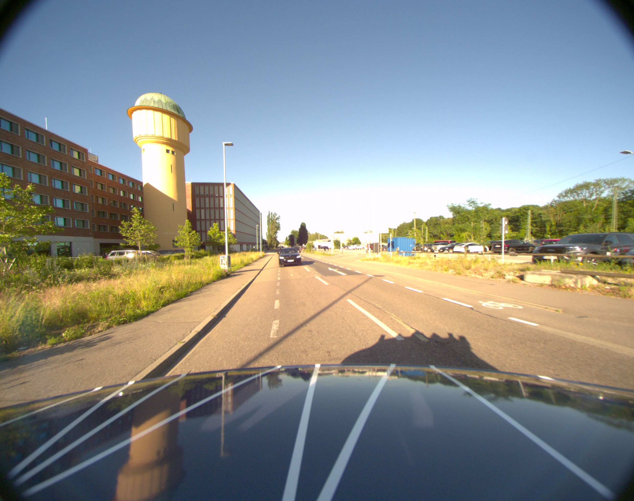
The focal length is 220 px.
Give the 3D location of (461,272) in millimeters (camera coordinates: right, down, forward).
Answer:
(7114, 953, 11039)

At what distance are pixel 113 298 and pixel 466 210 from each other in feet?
55.7

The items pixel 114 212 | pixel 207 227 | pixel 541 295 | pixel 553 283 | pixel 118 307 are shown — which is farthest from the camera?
pixel 207 227

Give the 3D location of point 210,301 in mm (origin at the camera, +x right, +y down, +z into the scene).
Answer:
(-3620, 1609, 7459)

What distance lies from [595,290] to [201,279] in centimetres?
1524

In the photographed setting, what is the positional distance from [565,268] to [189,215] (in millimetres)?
74291

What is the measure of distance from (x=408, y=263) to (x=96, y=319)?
1692 centimetres

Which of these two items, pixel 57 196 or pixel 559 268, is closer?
pixel 559 268

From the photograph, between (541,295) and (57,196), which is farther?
(57,196)

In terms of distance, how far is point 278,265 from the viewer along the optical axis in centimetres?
2220

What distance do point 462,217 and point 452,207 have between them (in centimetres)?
112

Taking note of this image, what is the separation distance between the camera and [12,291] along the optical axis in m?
6.93

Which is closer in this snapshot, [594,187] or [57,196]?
[57,196]

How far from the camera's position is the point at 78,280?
9.86 metres

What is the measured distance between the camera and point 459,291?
832cm

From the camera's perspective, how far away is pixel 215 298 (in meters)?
7.95

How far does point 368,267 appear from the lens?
18163mm

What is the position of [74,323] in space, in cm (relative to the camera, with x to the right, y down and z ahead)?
(-552, 159, 504)

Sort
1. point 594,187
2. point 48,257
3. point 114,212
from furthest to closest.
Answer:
point 594,187, point 114,212, point 48,257

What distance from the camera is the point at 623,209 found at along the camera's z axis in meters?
71.5

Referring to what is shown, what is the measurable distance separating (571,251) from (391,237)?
14.2 m

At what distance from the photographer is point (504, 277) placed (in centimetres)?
961

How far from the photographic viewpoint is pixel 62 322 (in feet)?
16.6
